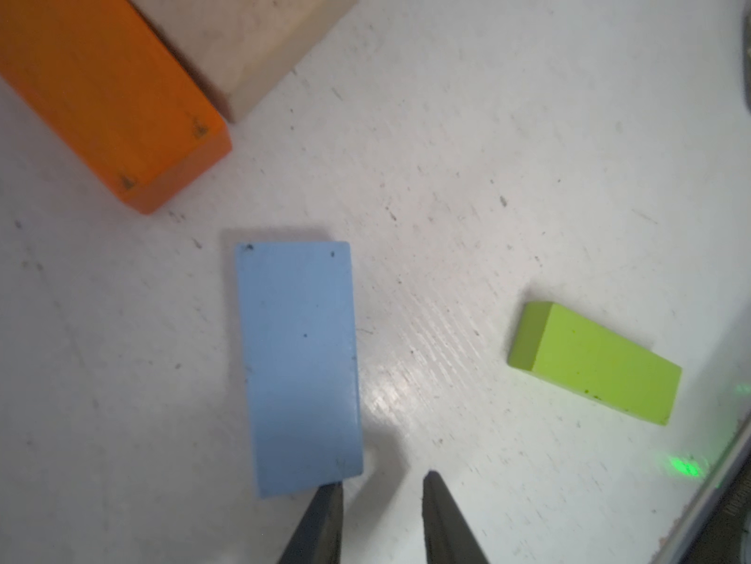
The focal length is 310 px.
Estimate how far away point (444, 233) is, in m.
0.102
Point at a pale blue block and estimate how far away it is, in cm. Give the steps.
Location: (300, 366)
Edges: (291, 242), (310, 488)
Size in pixels = √((310 - 291)² + (488 - 242)²) = 247 px
True size ≈ 6.0 cm
Depth = focal length × true size / size in pixels = 310 × 6.0 / 247 = 7.5 cm
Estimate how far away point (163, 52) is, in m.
0.064
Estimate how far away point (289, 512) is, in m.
0.091
